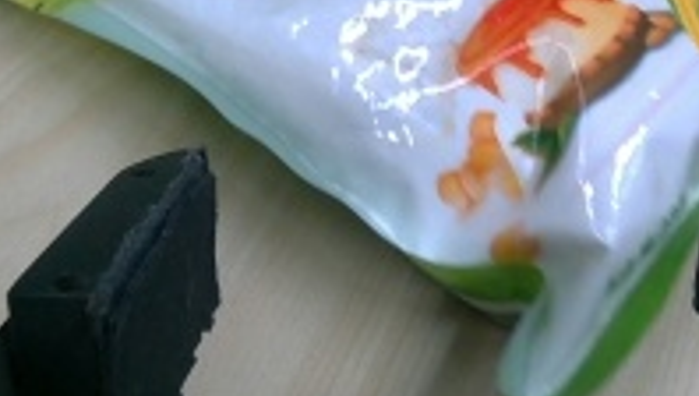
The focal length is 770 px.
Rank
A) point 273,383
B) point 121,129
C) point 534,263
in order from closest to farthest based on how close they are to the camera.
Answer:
point 534,263 → point 273,383 → point 121,129

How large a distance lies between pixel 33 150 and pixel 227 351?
0.074 m

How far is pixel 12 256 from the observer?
0.182 m

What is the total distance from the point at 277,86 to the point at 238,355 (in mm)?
59

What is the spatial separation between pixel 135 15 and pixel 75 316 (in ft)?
0.446

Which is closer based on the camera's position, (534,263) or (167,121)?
(534,263)

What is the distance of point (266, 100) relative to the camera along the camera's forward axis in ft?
0.549

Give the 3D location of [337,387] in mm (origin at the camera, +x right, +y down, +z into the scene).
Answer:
(-2, 40, 168)

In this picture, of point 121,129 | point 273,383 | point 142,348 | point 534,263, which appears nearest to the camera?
point 142,348

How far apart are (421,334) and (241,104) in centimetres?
6.6

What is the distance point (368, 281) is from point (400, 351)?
0.061 feet

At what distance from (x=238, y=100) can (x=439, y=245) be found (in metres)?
0.058

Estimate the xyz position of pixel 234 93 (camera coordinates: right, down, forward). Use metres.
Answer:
(-0.025, -0.023, 0.173)

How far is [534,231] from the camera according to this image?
0.143 meters

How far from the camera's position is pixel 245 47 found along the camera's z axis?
0.557ft

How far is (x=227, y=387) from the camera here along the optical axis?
0.167m

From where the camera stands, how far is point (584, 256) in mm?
138

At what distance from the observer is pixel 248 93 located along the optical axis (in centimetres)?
17.0

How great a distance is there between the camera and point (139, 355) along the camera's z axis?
74mm

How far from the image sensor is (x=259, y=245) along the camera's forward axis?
0.608 feet

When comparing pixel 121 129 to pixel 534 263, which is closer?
pixel 534 263

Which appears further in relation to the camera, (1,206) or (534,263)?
(1,206)

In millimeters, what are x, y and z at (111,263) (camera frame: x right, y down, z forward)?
(-22, 6, 72)
